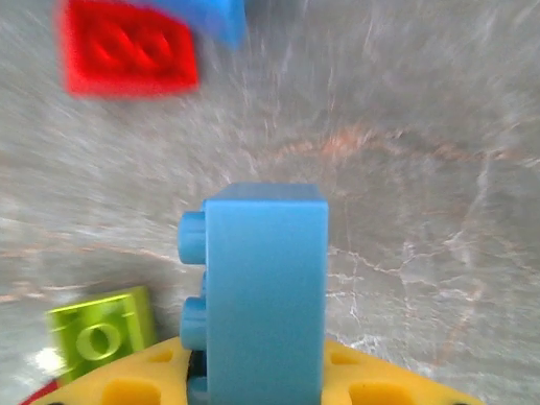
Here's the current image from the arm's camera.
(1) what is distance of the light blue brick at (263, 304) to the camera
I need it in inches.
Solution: roughly 2.6 in
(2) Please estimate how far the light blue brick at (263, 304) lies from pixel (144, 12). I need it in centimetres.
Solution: roughly 13.7 cm
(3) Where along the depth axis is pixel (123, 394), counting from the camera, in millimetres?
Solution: roughly 70 mm
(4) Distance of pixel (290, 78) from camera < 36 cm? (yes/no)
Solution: yes
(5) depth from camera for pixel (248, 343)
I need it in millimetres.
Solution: roughly 66 mm
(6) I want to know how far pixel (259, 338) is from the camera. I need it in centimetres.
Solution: roughly 6.6 cm
